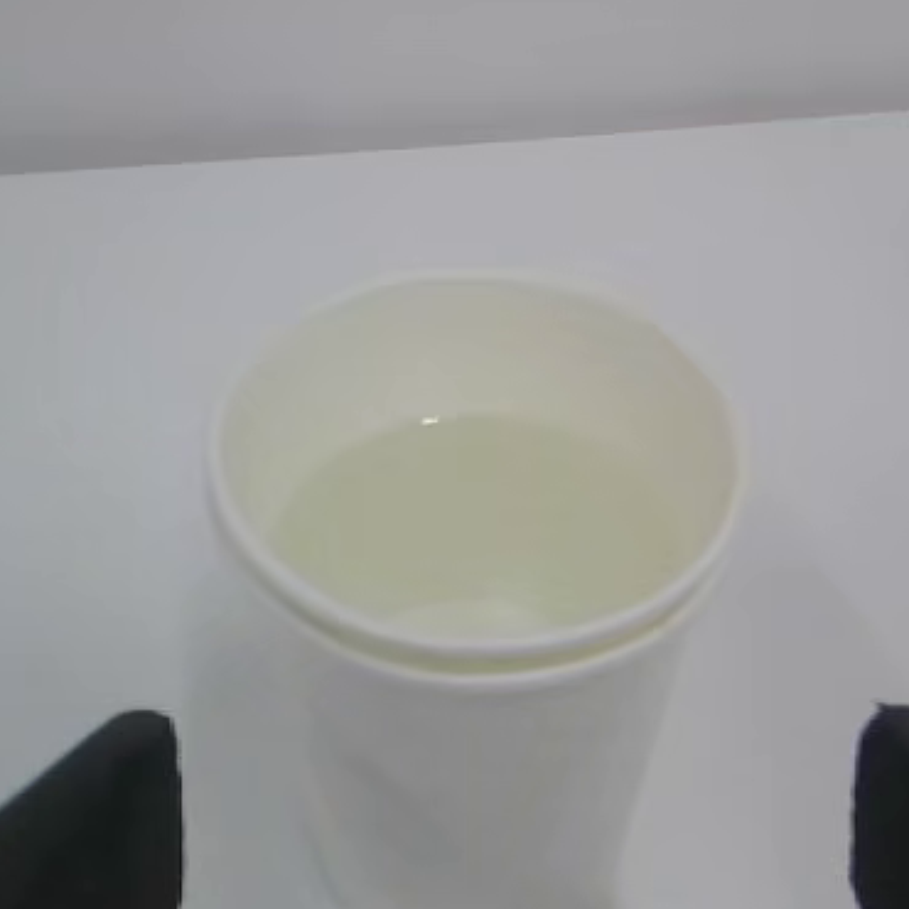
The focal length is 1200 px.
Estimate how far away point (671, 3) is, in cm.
40.8
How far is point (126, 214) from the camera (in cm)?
36.5
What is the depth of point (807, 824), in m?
0.21
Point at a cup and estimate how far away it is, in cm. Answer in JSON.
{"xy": [472, 691], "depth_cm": 13.1}
